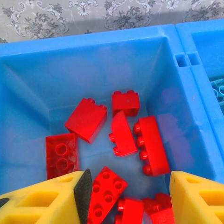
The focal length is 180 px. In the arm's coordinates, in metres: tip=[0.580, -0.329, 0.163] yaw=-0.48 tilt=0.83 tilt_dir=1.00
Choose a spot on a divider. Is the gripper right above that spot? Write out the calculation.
Divider: pixel (185, 60)
Spot straight below the gripper: (118, 183)
Error right in the picture ≈ 0.046 m
Error up in the picture ≈ 0.089 m
Picture right, in the arm's axes = (cos(yaw), sin(yaw)) = (cos(-0.48), sin(-0.48)) = (0.887, -0.462)
Picture up, in the arm's axes = (-sin(yaw), cos(yaw)) = (0.462, 0.887)
Move = error right × picture right + error up × picture up = 0.046 × (0.887, -0.462) + 0.089 × (0.462, 0.887) = (0.082, 0.058) m
Target = tip + move = (0.580, -0.329) + (0.082, 0.058) = (0.662, -0.271) m
Length of the move = √(0.082² + 0.058²) = 0.100 m
Lined up (within 0.02 m)? 0.100 ≥ 0.02, so no
